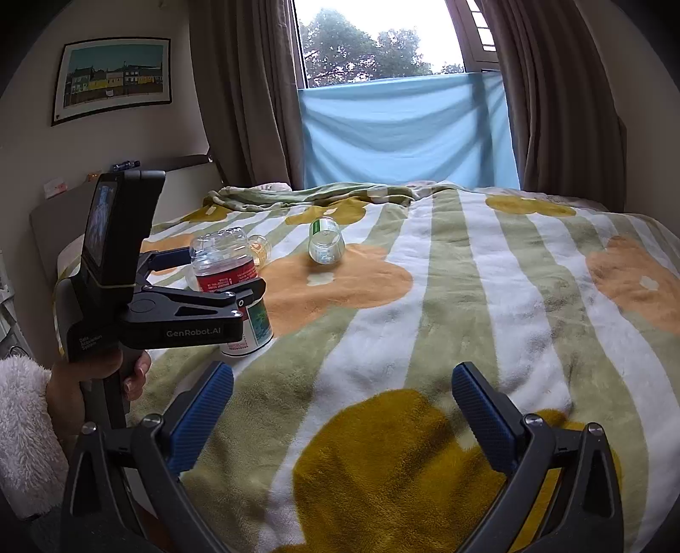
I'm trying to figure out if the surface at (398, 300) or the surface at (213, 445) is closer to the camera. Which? the surface at (213, 445)
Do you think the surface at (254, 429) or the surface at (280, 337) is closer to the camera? the surface at (254, 429)
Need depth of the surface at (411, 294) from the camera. 299 millimetres
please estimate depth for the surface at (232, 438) 163 millimetres
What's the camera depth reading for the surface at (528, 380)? 154 millimetres
